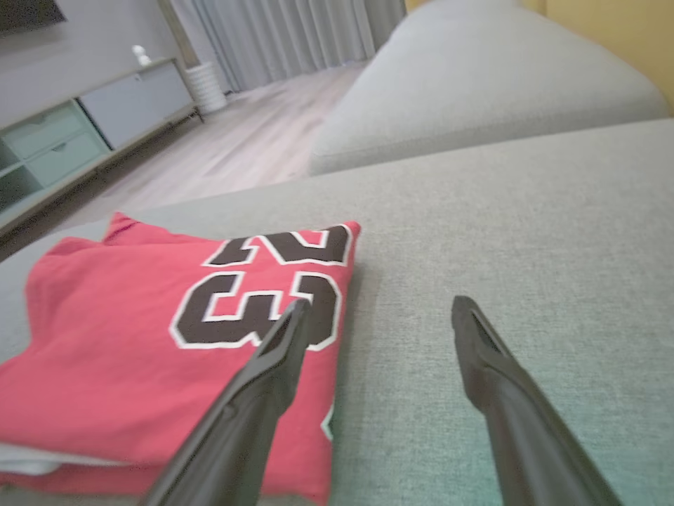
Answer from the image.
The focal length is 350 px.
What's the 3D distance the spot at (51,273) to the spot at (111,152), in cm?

240.1 cm

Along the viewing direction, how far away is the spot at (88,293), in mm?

215 mm

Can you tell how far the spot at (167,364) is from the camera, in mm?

159 mm

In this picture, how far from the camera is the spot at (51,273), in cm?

23.6 cm

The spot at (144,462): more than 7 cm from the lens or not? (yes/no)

yes

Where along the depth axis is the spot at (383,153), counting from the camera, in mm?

538 mm

